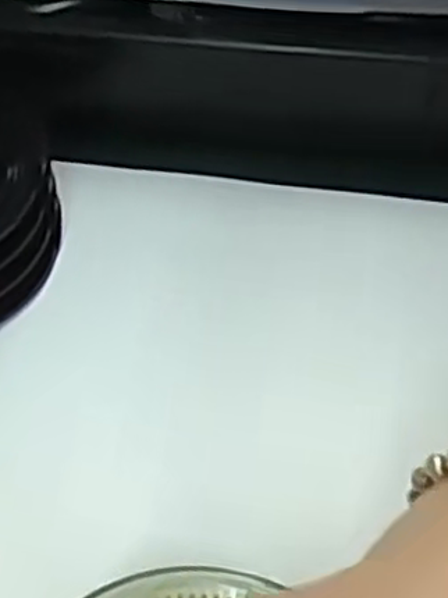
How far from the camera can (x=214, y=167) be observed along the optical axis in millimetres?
461

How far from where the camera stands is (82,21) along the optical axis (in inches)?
16.48

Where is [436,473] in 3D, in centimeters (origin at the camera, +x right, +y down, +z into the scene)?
(6.4, 5.3, 27.9)

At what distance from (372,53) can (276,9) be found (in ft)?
0.184

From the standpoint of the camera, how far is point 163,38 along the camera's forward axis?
41.7cm

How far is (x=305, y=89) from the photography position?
1.427ft

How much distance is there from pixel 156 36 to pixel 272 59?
55 millimetres

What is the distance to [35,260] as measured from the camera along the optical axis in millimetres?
391

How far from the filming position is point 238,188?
0.463 meters

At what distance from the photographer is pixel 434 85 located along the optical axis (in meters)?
0.432

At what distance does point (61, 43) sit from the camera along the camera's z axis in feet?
1.369

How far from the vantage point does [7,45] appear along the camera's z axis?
1.367 feet

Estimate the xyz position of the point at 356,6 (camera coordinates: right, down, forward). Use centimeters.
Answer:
(6.3, -14.1, 43.8)

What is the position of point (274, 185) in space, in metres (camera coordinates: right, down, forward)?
(0.025, -0.058, 0.461)

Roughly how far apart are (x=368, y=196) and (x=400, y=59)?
2.90 inches

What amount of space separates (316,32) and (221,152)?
75mm
